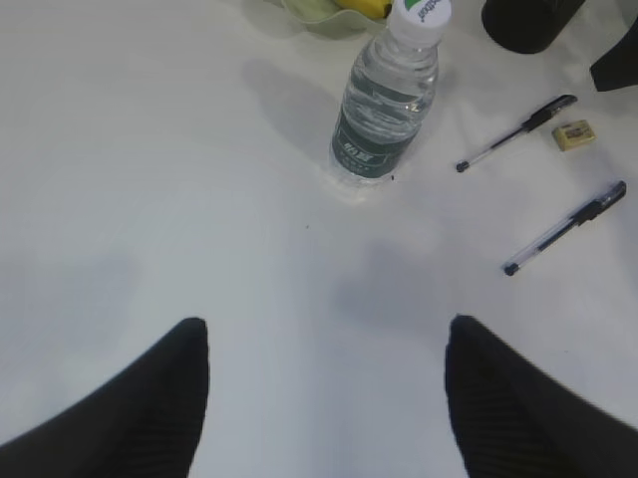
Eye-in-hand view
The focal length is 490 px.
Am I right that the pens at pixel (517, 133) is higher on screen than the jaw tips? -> yes
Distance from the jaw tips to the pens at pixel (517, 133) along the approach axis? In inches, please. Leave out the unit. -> 14.0
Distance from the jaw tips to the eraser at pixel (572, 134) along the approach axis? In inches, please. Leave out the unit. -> 14.0
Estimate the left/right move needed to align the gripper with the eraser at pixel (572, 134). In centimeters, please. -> right: 22.9
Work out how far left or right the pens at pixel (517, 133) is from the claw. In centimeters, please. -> right: 17.9
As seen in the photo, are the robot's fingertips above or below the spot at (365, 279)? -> below
